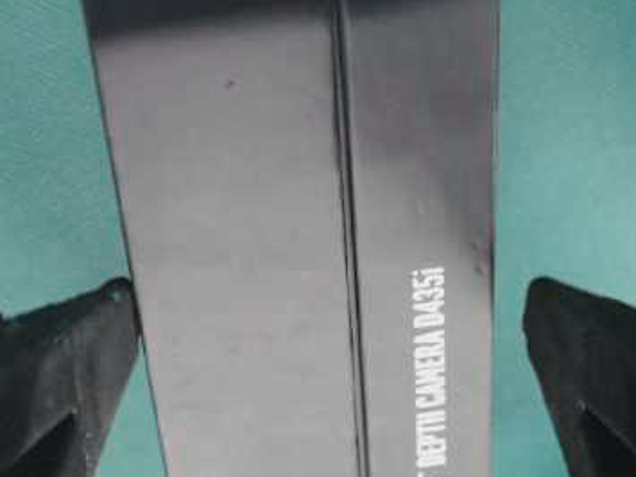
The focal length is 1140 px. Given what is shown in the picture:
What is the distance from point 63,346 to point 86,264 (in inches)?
4.67

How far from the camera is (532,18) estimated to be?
23.8cm

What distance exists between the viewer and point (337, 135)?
0.469ft

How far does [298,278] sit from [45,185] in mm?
106

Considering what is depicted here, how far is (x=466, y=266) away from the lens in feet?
0.51

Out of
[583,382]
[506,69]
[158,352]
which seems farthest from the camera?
[506,69]

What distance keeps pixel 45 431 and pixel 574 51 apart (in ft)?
0.50

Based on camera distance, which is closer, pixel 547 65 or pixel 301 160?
pixel 301 160

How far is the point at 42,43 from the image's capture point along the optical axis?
227 mm

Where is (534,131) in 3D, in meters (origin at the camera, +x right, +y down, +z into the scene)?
(0.048, -0.023, 0.251)

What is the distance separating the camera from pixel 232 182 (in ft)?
0.48

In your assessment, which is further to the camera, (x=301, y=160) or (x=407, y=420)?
(x=407, y=420)

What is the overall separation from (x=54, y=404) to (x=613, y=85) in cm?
15.7

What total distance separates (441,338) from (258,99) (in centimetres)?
4.5

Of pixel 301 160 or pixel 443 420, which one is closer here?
pixel 301 160

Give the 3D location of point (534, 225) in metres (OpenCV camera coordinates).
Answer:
(0.050, -0.003, 0.263)

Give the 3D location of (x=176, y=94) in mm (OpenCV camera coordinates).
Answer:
(-17, -17, 139)

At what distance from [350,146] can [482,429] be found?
0.171 ft

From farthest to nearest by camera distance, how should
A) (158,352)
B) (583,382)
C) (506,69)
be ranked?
(506,69) → (158,352) → (583,382)

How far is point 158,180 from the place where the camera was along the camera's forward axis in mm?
145

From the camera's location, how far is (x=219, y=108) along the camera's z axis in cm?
14.0

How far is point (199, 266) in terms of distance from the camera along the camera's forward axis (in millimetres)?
152

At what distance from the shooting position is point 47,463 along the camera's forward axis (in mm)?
140
